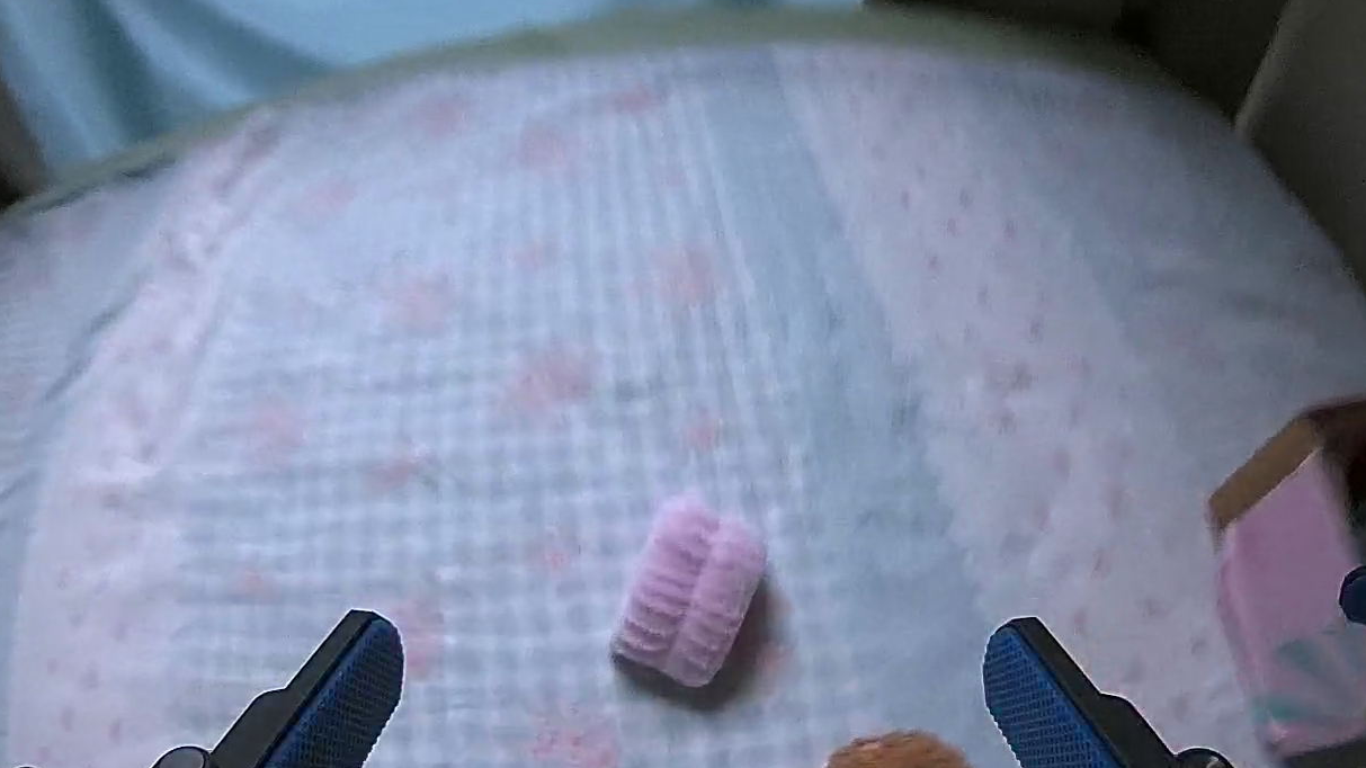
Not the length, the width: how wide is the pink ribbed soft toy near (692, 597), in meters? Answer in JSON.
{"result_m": 0.052}
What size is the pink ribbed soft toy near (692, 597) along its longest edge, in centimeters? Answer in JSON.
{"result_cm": 7.5}
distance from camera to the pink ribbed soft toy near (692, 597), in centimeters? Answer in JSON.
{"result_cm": 28.4}
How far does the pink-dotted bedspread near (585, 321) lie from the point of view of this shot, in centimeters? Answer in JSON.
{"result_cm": 40.3}
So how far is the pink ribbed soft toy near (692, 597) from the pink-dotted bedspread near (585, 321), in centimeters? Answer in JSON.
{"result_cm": 18.9}
